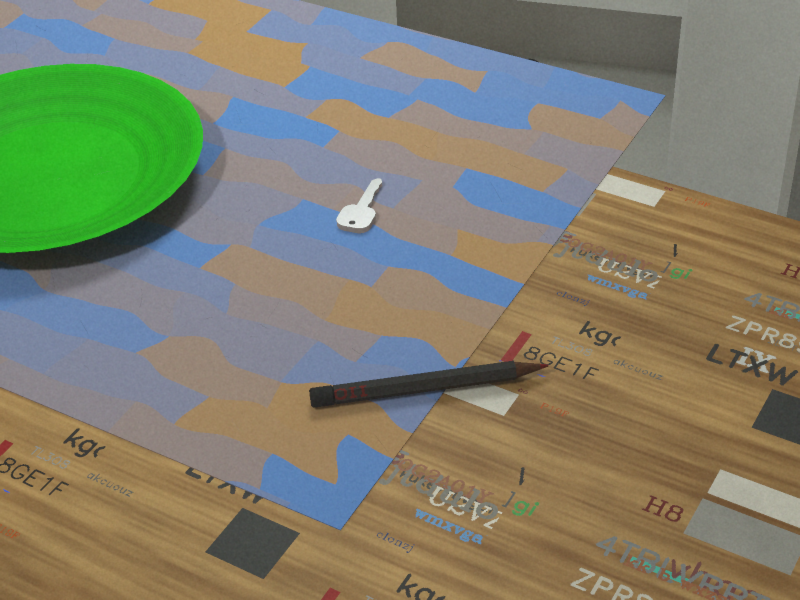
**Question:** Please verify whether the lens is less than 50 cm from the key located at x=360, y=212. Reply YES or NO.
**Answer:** NO

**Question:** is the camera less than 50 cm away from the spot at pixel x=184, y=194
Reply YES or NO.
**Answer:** NO

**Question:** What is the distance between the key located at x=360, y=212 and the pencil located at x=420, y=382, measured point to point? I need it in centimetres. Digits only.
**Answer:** 14.9

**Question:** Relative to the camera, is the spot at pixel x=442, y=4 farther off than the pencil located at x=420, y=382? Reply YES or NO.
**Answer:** YES

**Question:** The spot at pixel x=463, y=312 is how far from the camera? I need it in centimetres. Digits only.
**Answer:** 78.2

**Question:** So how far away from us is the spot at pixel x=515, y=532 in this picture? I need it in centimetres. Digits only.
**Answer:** 66.9

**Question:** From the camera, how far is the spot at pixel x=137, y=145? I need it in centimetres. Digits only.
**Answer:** 90.1

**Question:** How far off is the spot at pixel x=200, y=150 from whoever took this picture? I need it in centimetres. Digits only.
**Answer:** 86.7

